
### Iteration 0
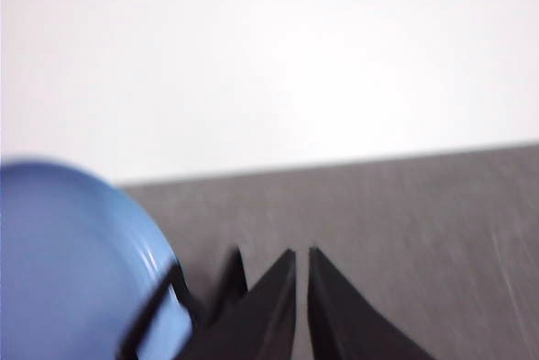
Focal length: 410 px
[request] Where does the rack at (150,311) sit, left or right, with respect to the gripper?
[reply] Left.
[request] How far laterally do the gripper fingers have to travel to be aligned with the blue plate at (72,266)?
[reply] 182mm left.

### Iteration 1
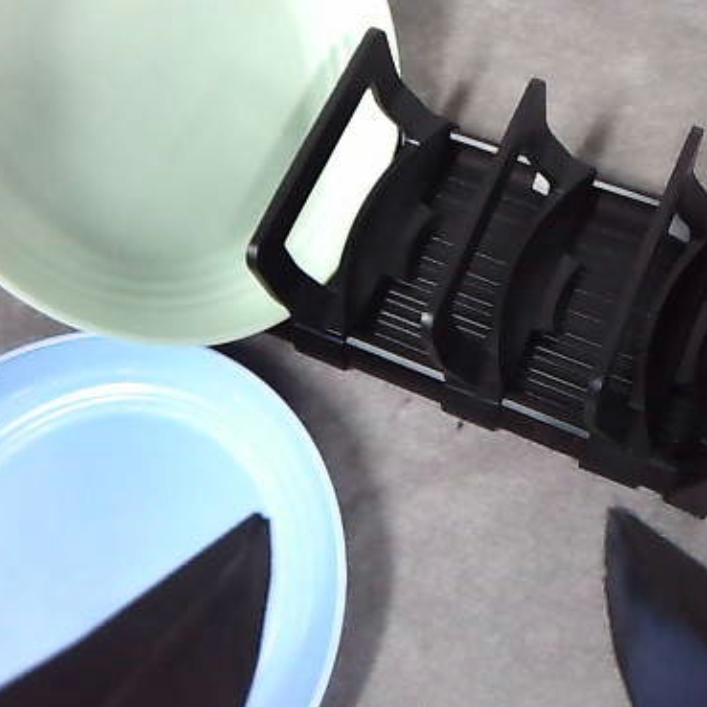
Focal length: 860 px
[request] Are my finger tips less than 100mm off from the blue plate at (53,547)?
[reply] No.

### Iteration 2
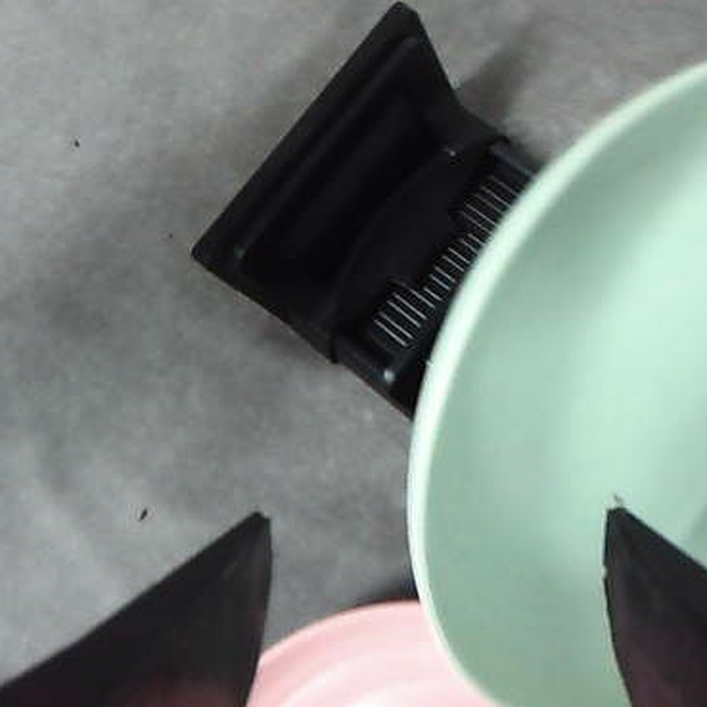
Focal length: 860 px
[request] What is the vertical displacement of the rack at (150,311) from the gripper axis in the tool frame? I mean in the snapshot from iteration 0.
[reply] 131mm down.
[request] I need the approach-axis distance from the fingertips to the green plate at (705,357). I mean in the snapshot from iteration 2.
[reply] 139mm.
